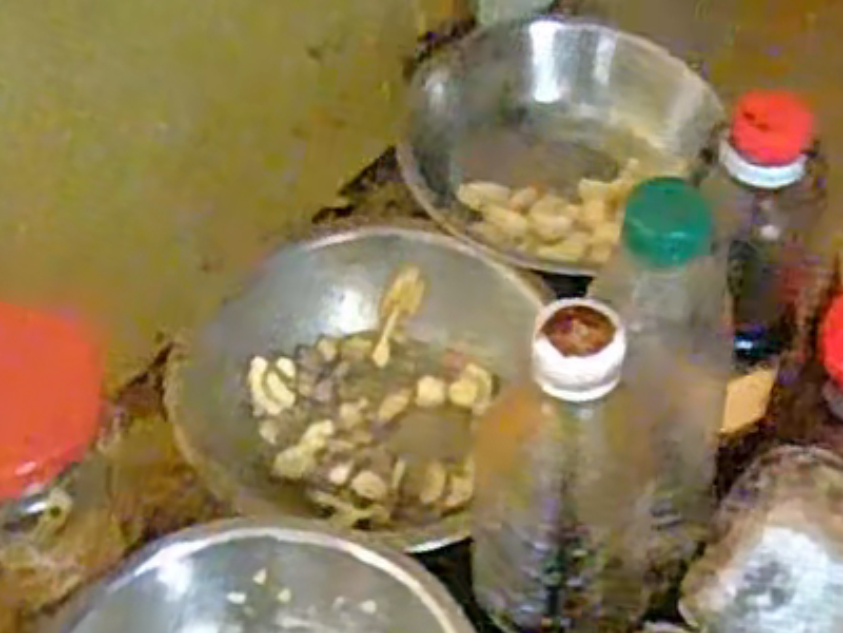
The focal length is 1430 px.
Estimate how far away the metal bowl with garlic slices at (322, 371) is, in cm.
72.3
